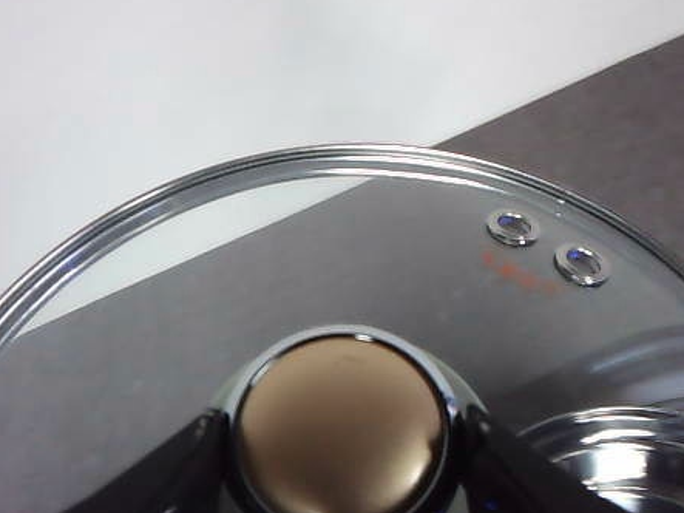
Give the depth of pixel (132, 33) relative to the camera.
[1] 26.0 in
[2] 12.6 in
[1]
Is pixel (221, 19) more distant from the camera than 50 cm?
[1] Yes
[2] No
[1]
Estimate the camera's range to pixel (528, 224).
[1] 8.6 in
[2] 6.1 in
[1]
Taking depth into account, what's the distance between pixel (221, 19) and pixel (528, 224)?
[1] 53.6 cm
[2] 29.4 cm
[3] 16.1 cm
[1]
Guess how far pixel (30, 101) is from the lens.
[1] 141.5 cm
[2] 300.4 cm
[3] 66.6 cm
[3]
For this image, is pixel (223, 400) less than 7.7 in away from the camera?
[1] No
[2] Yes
[2]
